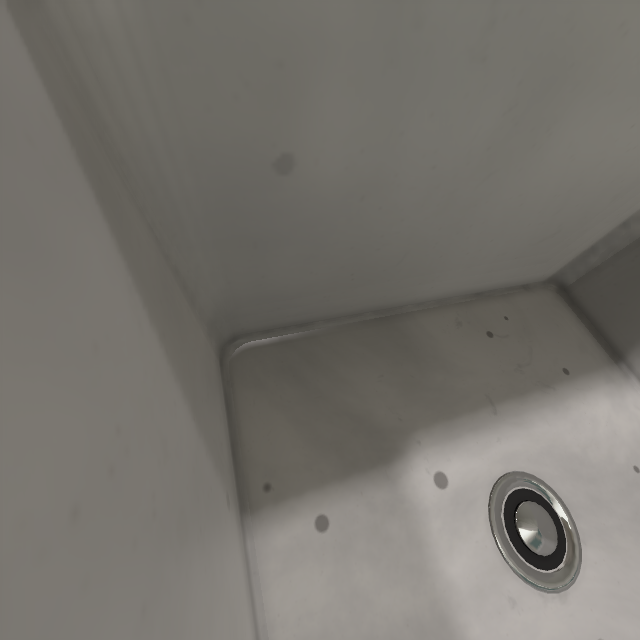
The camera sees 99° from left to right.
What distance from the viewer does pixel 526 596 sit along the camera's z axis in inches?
8.99

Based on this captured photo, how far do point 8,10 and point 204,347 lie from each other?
0.180 m

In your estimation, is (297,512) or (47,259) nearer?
(47,259)

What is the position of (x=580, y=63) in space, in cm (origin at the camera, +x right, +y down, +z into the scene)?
(14.8, -14.6, 15.5)

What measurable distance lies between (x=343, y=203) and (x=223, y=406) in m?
0.199

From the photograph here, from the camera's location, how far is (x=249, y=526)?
21.8 cm

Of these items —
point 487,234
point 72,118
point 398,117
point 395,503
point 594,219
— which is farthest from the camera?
point 594,219

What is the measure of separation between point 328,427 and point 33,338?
0.245 meters

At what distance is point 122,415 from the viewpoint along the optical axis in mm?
78

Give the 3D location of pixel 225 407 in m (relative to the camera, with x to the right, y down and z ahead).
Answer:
(-0.088, 0.081, 0.254)

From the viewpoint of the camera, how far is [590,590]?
0.782 feet

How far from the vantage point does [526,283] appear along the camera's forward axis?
1.350ft

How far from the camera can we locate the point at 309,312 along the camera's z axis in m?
0.296

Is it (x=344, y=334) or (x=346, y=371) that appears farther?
(x=344, y=334)

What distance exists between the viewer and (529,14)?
129mm

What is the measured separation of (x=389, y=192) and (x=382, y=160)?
26mm

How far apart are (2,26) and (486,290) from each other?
451mm

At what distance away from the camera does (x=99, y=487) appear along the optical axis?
6.2cm

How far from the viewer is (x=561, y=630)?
0.221 m

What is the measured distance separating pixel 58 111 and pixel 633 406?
562 mm

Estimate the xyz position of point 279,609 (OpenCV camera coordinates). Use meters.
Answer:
(-0.030, 0.211, 0.199)

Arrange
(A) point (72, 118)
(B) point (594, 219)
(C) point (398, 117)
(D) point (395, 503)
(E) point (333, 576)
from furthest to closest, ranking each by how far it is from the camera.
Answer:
1. (B) point (594, 219)
2. (D) point (395, 503)
3. (E) point (333, 576)
4. (C) point (398, 117)
5. (A) point (72, 118)

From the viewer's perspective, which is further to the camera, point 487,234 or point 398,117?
point 487,234
